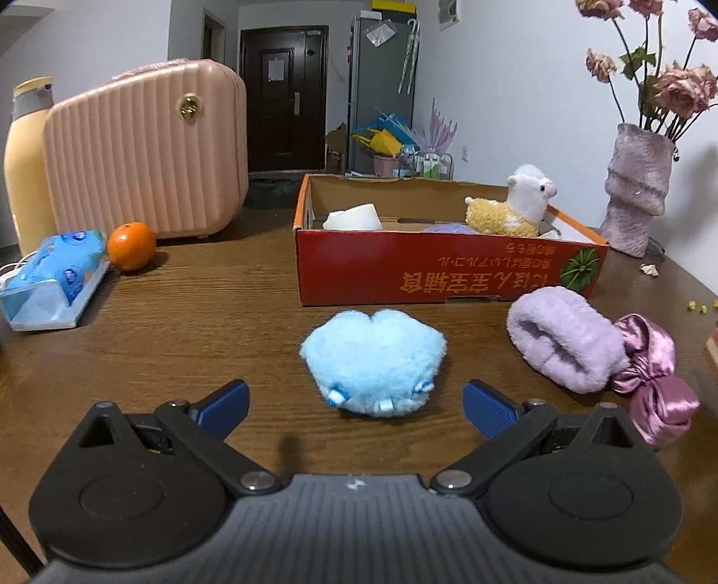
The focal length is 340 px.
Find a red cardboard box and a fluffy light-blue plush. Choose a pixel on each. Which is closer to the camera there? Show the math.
Red cardboard box: pixel (400, 264), depth ≈ 27.1 cm
Fluffy light-blue plush: pixel (372, 365), depth ≈ 18.1 cm
Depths: 18.1 < 27.1
Closer to the camera: fluffy light-blue plush
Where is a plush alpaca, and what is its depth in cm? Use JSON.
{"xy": [517, 218], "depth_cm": 38.3}
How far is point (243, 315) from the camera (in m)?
0.273
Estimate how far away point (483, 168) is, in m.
1.486
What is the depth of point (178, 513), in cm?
4.5
